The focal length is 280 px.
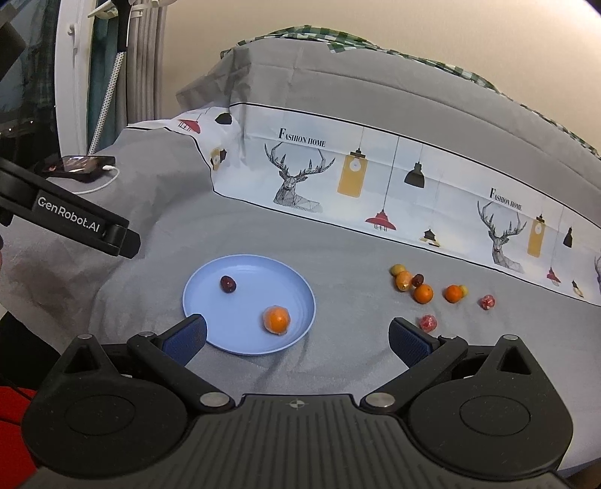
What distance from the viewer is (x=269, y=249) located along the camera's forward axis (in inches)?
21.66

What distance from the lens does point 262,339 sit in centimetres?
37.6

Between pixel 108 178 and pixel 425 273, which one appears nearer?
pixel 108 178

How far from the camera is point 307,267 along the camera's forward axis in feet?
1.721

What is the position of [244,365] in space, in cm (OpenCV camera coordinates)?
(-7.0, 14.7, 34.1)

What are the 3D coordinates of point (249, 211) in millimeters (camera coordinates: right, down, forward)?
(-114, -95, 646)

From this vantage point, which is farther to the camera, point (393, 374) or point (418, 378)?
point (393, 374)

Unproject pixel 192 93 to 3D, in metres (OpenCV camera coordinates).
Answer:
(-0.353, -0.530, 0.781)

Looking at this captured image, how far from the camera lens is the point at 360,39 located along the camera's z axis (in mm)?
674

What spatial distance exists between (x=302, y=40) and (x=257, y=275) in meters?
0.674

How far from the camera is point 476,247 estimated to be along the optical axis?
0.664 metres

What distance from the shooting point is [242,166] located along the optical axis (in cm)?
75.1

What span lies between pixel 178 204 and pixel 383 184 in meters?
0.511

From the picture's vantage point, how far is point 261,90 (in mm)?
679

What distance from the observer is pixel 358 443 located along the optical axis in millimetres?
44

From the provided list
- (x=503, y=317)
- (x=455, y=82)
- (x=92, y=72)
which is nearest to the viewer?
(x=503, y=317)

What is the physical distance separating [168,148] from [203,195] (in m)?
0.144

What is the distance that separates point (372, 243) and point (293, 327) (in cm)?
30.9

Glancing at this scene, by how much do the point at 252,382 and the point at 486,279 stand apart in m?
0.582

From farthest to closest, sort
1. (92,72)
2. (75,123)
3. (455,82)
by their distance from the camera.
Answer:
(75,123) → (92,72) → (455,82)

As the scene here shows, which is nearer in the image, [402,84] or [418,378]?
[418,378]

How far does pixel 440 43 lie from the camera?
63.2 centimetres

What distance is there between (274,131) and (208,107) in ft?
0.805
